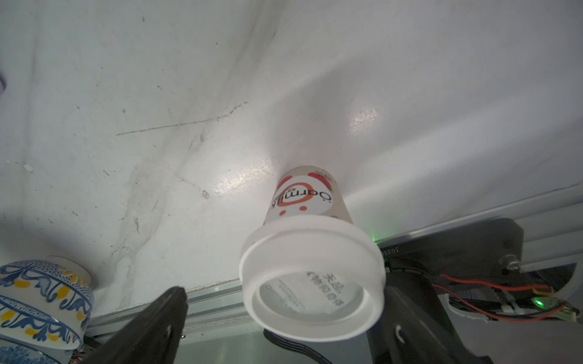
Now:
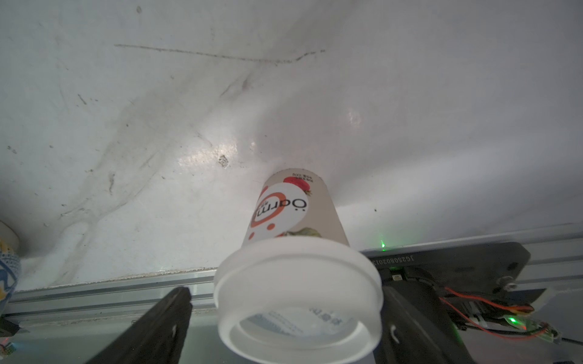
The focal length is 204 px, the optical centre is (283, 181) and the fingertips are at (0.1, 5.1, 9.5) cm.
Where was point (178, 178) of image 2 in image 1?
[179, 213]
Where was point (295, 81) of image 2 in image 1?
[235, 126]
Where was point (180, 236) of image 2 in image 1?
[194, 257]
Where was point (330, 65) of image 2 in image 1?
[255, 109]
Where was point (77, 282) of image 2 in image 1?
[134, 304]
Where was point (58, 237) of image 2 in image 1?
[114, 271]
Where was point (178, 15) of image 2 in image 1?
[146, 107]
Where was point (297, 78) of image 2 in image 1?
[235, 124]
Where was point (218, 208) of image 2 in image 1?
[214, 230]
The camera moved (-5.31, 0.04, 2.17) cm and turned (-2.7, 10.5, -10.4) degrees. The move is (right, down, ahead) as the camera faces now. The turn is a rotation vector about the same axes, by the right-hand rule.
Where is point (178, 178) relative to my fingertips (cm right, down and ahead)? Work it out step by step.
In image 1: (179, 213)
Lens distortion: small
Without the rotation = (179, 213) rotated by (2.7, -10.5, 10.4) degrees = (123, 181)
Parallax in x = 123 − 178 = -55 px
Pixels from centre = 123 − 283 = -160 px
Depth = (focal length × move right − pixels from centre × move ahead) / parallax = (204 × (-5.31) − (-160) × 2.17) / (-55) = (-1083.24 − (-347.2)) / (-55) = -736.04 / (-55) = 13.4 cm
Right of the camera = (x − centre x) × depth / focal length = (178 − 283) × 13.4 / 204 = -6.9 cm
Down from the camera = (y − centre y) × depth / focal length = (178 − 181) × 13.4 / 204 = -0.2 cm
From the fingertips = (right, down, depth) − fingertips = (-6.9, -0.2, 13.4) − (0.1, 5.1, 9.5) = (-7.0, -5.3, 3.9) cm
Is that point where the fingertips would close? no
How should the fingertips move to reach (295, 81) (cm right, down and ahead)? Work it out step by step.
In image 1: (235, 126)
Lens distortion: small
Without the rotation = (235, 126) rotated by (2.7, -10.5, 10.4) degrees = (205, 100)
Parallax in x = 205 − 295 = -90 px
Pixels from centre = 205 − 283 = -78 px
Depth = (focal length × move right − pixels from centre × move ahead) / parallax = (204 × (-5.31) − (-78) × 2.17) / (-90) = (-1083.24 − (-169.26)) / (-90) = -913.98 / (-90) = 10.2 cm
Right of the camera ≈ 0.6 cm
Down from the camera ≈ -4.7 cm
From the fingertips = (right, down, depth) − fingertips = (0.6, -4.7, 10.2) − (0.1, 5.1, 9.5) = (0.5, -9.8, 0.7) cm
Is that point where the fingertips would close? no
